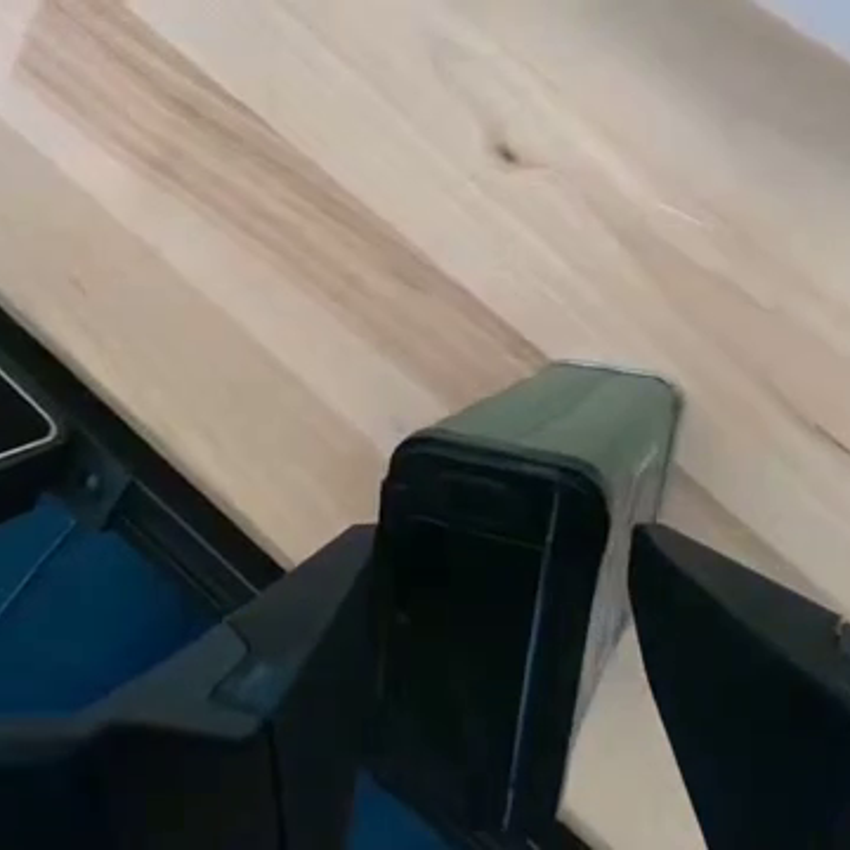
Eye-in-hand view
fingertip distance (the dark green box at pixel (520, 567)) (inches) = 0.3
